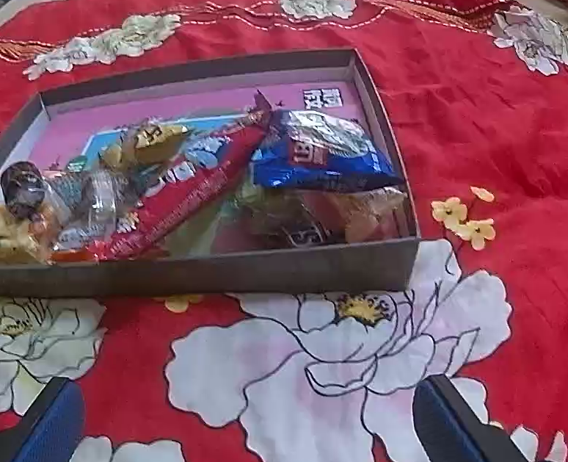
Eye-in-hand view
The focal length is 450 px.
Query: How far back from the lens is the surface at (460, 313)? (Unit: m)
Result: Looks like 0.208 m.
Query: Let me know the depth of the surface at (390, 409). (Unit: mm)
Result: Close to 181 mm.
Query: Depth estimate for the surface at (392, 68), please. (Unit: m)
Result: The camera is 0.393 m from the surface at (392, 68).
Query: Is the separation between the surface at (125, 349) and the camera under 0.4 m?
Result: Yes.
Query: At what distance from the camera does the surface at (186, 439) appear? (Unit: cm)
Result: Roughly 17.9 cm.
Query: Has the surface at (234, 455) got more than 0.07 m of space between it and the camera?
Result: Yes.
